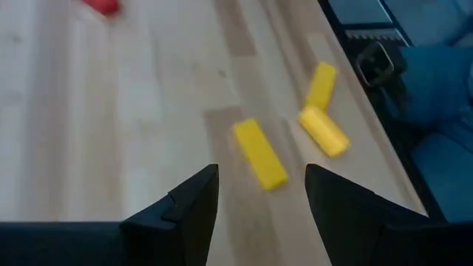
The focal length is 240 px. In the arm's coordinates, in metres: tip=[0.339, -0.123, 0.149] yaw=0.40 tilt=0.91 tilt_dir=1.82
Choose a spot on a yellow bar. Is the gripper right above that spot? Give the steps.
Yellow bar: at (260, 154)
Going straight down, the gripper lands at: (224, 229)
Gap right in the image ≈ 0.033 m
Gap up in the image ≈ 0.072 m
Image right, in the arm's axes = (cos(yaw), sin(yaw)) = (cos(0.40), sin(0.40)) = (0.921, 0.389)
Image up, in the arm's axes = (-sin(yaw), cos(yaw)) = (-0.389, 0.921)
Move = gap right · image right + gap up · image up = 0.033 · (0.921, 0.389) + 0.072 · (-0.389, 0.921) = (0.002, 0.079) m
Goal = tip + move = (0.339, -0.123) + (0.002, 0.079) = (0.341, -0.044) m
Length of the move = √(0.002² + 0.079²) = 0.079 m
Lined up (within 0.02 m)? 0.079 ≥ 0.02, so no
